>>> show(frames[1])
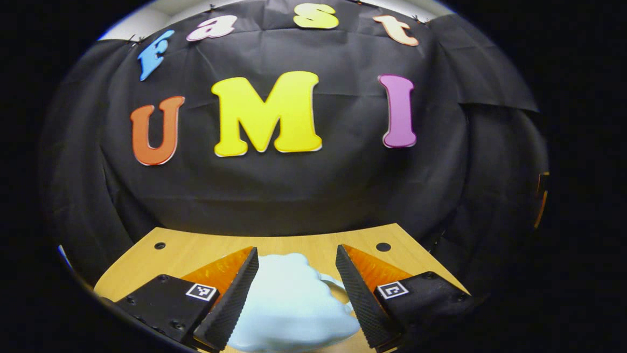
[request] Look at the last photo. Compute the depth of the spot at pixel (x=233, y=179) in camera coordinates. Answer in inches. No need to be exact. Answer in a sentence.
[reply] The depth is 19 inches.
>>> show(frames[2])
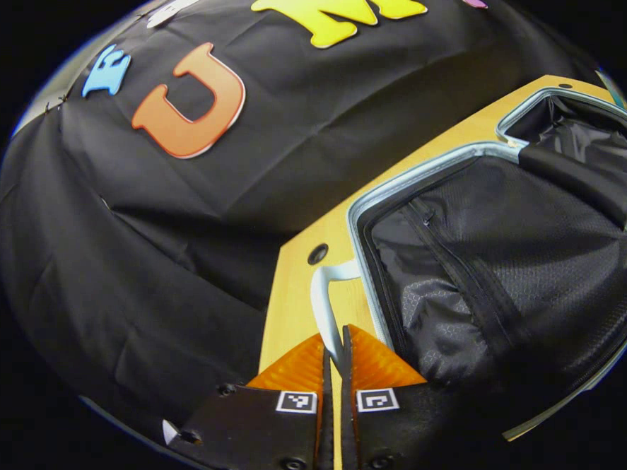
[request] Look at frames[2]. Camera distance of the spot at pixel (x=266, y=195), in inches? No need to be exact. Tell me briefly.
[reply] Around 19 inches.
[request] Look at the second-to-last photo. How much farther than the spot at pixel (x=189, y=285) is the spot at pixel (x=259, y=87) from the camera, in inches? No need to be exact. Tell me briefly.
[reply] About 15 inches further away.
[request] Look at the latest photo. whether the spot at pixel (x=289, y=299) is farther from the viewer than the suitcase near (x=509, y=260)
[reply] Yes.
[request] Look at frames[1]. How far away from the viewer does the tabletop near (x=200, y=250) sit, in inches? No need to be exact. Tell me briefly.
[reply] Around 17 inches.
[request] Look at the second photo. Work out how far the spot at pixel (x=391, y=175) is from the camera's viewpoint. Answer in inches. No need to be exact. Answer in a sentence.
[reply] I'd estimate 17 inches.
